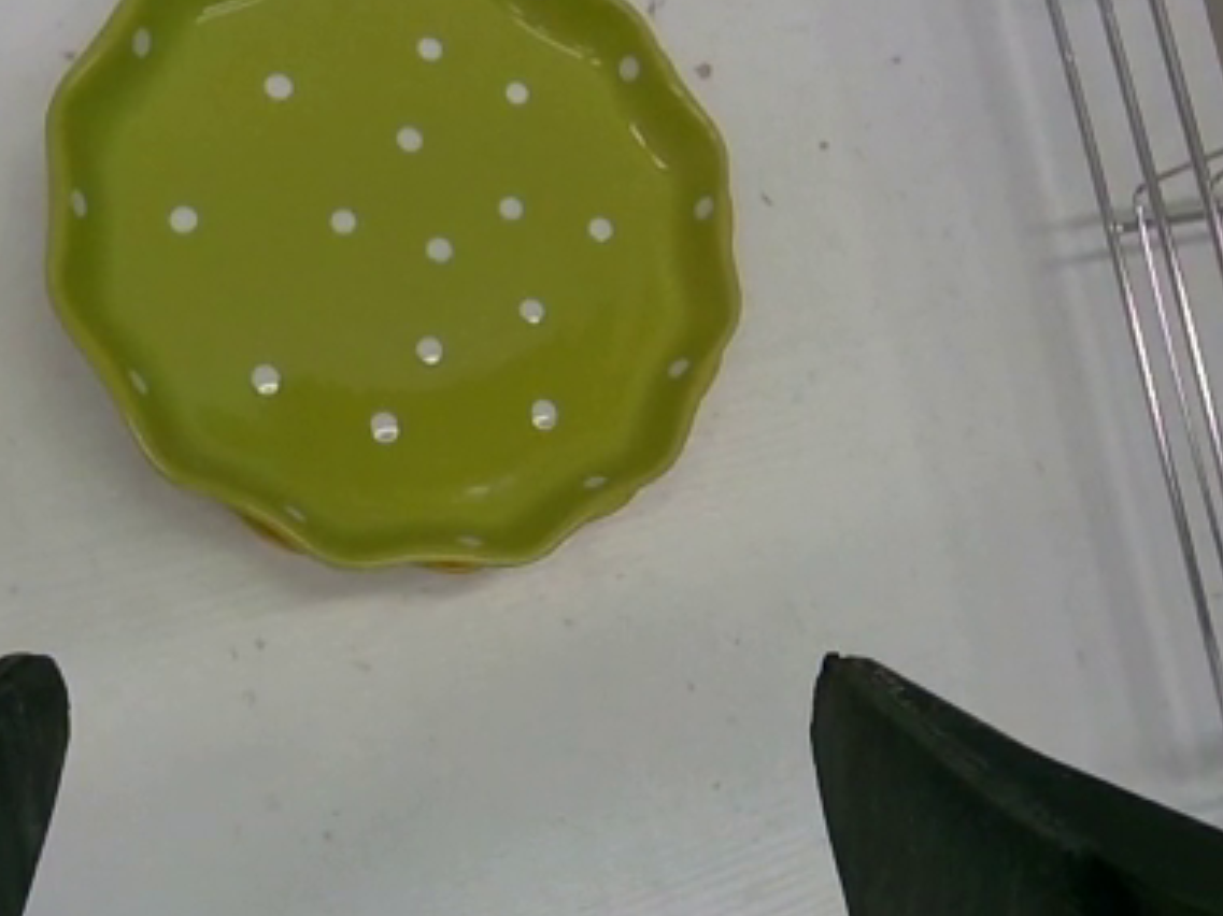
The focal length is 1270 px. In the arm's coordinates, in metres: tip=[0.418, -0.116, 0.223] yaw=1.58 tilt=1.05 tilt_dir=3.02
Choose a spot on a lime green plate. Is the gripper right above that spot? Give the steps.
Lime green plate: pixel (395, 224)
Spot straight below the gripper: (306, 720)
Error right in the picture ≈ 0.019 m
Error up in the picture ≈ 0.135 m
Picture right, in the arm's axes = (cos(yaw), sin(yaw)) = (cos(1.58), sin(1.58)) = (-0.009, 1.000)
Picture up, in the arm's axes = (-sin(yaw), cos(yaw)) = (-1.000, -0.009)
Move = error right * picture right + error up * picture up = 0.019 * (-0.009, 1.000) + 0.135 * (-1.000, -0.009) = (-0.135, 0.018) m
Goal = tip + move = (0.418, -0.116) + (-0.135, 0.018) = (0.283, -0.098) m
Distance to move = sqrt((-0.135)^2 + 0.018^2) = 0.136 m
Lined up (within 0.02 m)? 0.136 >= 0.02, so no
